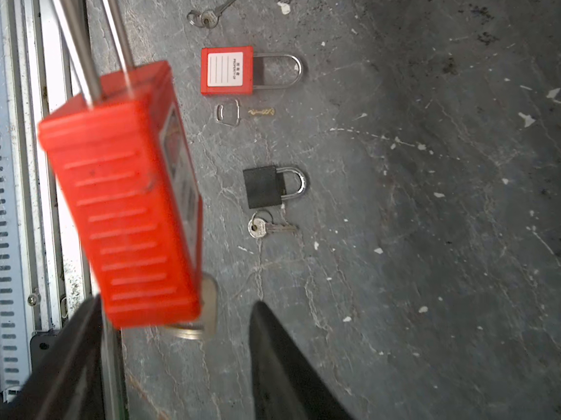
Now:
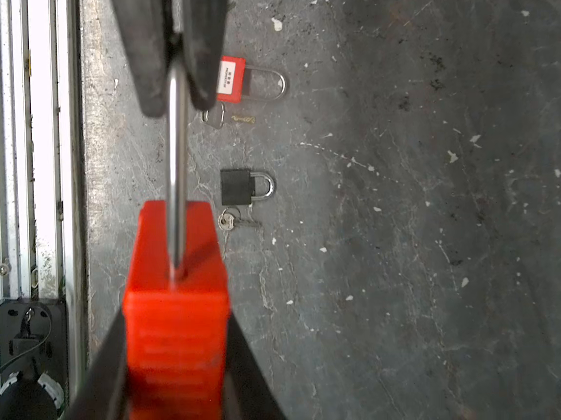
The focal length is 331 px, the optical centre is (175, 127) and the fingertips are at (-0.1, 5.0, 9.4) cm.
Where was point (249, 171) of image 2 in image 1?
[276, 167]
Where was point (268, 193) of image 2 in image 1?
[301, 190]
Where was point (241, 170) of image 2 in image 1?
[265, 167]
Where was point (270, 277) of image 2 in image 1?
[318, 290]
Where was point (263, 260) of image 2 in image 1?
[307, 269]
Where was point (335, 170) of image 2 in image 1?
[377, 155]
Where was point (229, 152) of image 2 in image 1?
[251, 149]
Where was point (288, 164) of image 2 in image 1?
[319, 154]
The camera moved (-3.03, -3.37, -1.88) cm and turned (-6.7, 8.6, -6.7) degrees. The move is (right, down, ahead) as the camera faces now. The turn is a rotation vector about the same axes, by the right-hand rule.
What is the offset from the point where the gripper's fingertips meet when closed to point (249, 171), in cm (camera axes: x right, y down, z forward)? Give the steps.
Match in image 1: (276, 167)
Lens distortion: small
Without the rotation = (276, 167) rotated by (6.7, -8.6, 6.7) degrees = (220, 136)
Shift in y = 136 - 171 = -35 px
Pixels from centre = 136 - 127 = 9 px
Depth = (focal length * move down - pixels from centre * move ahead) / shift = (331 * (-3.37) - 9 * (-1.88)) / (-35) = (-1115.47 - (-16.92)) / (-35) = -1098.55 / (-35) = 31.4 cm
Right of the camera ~ 7.1 cm
Down from the camera ~ 3.9 cm
Offset = (right, down, depth) - fingertips = (7.1, 3.9, 31.4) - (-0.1, 5.0, 9.4) = (7.2, -1.1, 22.0) cm
Is that point where the fingertips would close? no
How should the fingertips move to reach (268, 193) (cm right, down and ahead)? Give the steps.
Match in image 1: (301, 190)
Lens distortion: small
Without the rotation = (301, 190) rotated by (6.7, -8.6, 6.7) degrees = (240, 159)
Shift in y = 159 - 193 = -34 px
Pixels from centre = 159 - 127 = 32 px
Depth = (focal length * move down - pixels from centre * move ahead) / shift = (331 * (-3.37) - 32 * (-1.88)) / (-34) = (-1115.47 - (-60.16)) / (-34) = -1055.31 / (-34) = 31.0 cm
Right of the camera ~ 8.8 cm
Down from the camera ~ 5.9 cm
Offset = (right, down, depth) - fingertips = (8.8, 5.9, 31.0) - (-0.1, 5.0, 9.4) = (8.9, 0.9, 21.6) cm
Is that point where the fingertips would close? no
